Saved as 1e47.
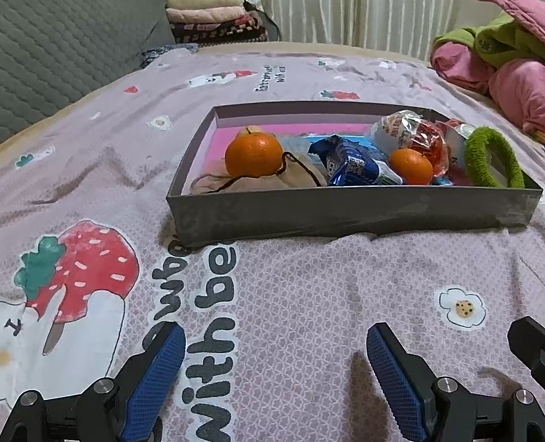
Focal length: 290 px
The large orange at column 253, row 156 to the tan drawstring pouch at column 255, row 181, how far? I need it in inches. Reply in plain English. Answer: Going straight from the large orange at column 253, row 156 to the tan drawstring pouch at column 255, row 181 covers 0.7 inches.
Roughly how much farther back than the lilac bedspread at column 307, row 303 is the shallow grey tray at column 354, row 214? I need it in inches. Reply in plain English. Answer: From the camera, the shallow grey tray at column 354, row 214 is more distant than the lilac bedspread at column 307, row 303 by 1.2 inches.
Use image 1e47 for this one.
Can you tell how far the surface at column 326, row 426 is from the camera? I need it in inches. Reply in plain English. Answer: The distance between the lens and the surface at column 326, row 426 is 3.7 inches.
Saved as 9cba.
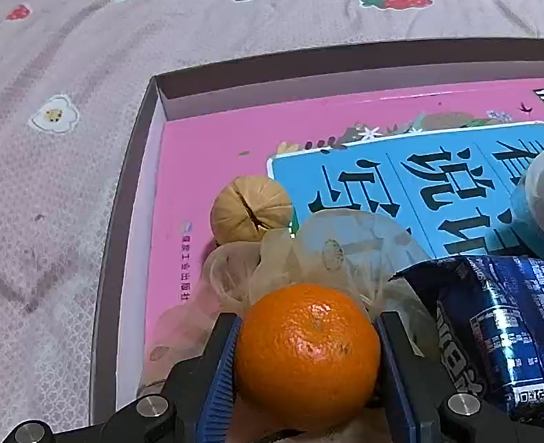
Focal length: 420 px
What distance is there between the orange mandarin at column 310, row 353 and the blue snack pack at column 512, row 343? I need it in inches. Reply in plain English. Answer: As the crow flies, the orange mandarin at column 310, row 353 to the blue snack pack at column 512, row 343 is 2.0 inches.
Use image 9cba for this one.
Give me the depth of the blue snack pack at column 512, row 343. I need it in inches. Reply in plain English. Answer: From the lens, the blue snack pack at column 512, row 343 is about 3.5 inches away.
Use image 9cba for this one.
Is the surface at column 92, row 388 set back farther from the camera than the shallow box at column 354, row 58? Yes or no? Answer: no
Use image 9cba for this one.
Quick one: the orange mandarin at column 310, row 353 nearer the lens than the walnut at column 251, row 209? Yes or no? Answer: yes
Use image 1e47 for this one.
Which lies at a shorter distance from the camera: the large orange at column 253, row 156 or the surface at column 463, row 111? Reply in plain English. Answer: Comparing the large orange at column 253, row 156 and the surface at column 463, row 111, the smaller distance from the camera belongs to the large orange at column 253, row 156.
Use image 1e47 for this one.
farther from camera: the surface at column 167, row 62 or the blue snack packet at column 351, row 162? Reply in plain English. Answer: Of the surface at column 167, row 62 and the blue snack packet at column 351, row 162, the one with the larger depth is the surface at column 167, row 62.
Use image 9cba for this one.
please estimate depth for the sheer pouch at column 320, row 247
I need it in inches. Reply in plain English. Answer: In camera coordinates, the sheer pouch at column 320, row 247 has a depth of 5.2 inches.
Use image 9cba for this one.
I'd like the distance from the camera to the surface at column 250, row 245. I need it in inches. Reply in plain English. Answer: The image puts the surface at column 250, row 245 at a depth of 5.3 inches.
